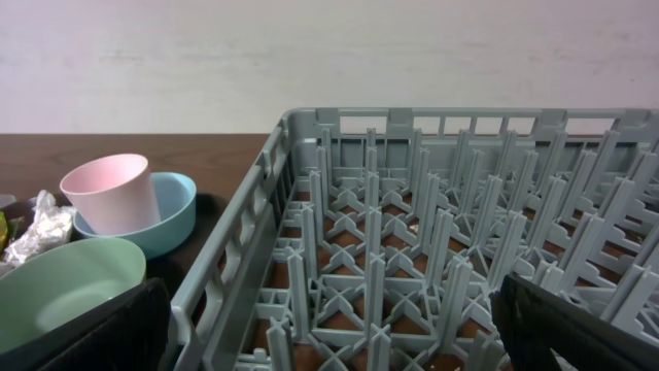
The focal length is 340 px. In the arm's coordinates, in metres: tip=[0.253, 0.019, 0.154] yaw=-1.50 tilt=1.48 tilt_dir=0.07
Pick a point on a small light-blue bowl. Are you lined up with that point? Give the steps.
Small light-blue bowl: at (159, 238)
Going straight down, the gripper lands: below the picture
Error right in the picture ≈ -0.177 m
Error up in the picture ≈ 0.197 m
Picture right, in the arm's axes = (cos(yaw), sin(yaw)) = (cos(-1.50), sin(-1.50)) = (0.071, -0.997)
Picture up, in the arm's axes = (-sin(yaw), cos(yaw)) = (0.997, 0.071)
Move = error right × picture right + error up × picture up = -0.177 × (0.071, -0.997) + 0.197 × (0.997, 0.071) = (0.184, 0.190) m
Target = tip + move = (0.253, 0.019) + (0.184, 0.190) = (0.437, 0.209) m
Length of the move = √(0.184² + 0.190²) = 0.264 m
Lined up (within 0.02 m)? 0.264 ≥ 0.02, so no
